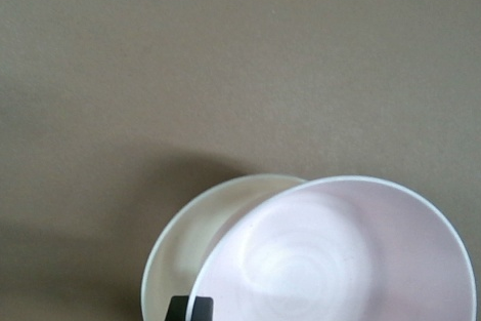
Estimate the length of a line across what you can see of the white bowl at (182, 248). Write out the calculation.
Real span ≈ 9.6 cm
Edge pixels: (141, 300), (262, 174)
Span in the image = √((262 − 141)² + (300 − 174)²) = 175 px
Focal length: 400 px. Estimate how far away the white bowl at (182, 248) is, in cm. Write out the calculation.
Depth = focal length × real span / span in the image = 400 × 9.6 / 175 = 21.9 cm
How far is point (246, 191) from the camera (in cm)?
21.9
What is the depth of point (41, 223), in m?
0.209
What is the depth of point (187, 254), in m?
0.220
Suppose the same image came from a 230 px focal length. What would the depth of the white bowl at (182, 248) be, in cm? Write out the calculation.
Depth = focal length × real span / span in the image = 230 × 9.6 / 175 = 12.6 cm
